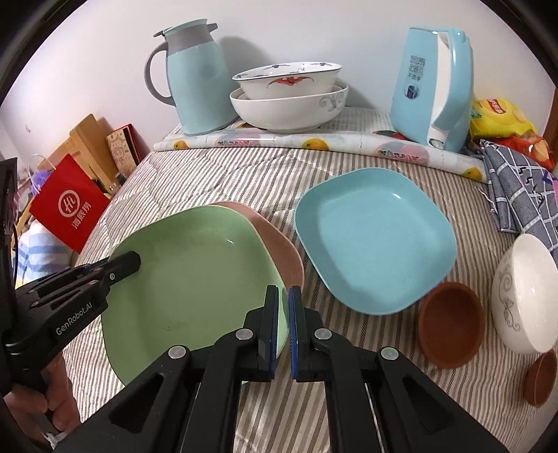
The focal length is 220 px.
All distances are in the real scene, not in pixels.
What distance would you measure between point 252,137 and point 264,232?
0.211 metres

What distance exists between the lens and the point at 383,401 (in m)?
0.046

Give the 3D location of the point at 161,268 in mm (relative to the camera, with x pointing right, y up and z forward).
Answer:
(-102, -26, 158)

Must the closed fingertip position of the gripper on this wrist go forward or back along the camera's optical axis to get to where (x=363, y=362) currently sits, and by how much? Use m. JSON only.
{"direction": "back", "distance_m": 0.066}

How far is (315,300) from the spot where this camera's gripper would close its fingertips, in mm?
57

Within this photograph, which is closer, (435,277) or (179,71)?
(435,277)

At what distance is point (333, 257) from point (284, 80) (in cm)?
23.1

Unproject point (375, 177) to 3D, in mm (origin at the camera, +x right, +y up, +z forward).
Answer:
(101, 66, 215)

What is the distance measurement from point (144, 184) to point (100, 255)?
14.8 centimetres

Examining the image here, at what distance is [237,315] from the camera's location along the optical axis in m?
0.136

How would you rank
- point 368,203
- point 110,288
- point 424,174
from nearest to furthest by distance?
point 110,288
point 368,203
point 424,174

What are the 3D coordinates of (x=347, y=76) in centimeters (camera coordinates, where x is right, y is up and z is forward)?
(12.9, 32.5, 32.7)

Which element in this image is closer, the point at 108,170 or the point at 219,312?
the point at 219,312

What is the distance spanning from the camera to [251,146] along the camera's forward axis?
1.014ft

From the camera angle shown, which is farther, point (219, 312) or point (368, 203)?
point (368, 203)

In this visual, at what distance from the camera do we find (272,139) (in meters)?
0.290

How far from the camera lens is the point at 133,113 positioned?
491 millimetres

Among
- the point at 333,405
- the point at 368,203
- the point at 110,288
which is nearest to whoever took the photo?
the point at 333,405

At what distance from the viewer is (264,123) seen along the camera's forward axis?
0.920 ft

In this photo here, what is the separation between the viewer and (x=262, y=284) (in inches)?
5.42

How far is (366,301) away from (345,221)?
83mm

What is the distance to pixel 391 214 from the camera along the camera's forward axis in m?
0.202

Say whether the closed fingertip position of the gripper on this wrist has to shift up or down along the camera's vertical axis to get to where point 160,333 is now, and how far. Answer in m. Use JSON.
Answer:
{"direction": "down", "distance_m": 0.041}

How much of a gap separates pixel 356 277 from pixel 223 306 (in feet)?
0.363

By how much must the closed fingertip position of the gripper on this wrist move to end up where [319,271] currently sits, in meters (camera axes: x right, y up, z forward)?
(0.026, 0.011, 0.027)

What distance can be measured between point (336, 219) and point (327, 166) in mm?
96

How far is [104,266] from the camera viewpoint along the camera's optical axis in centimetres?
12.3
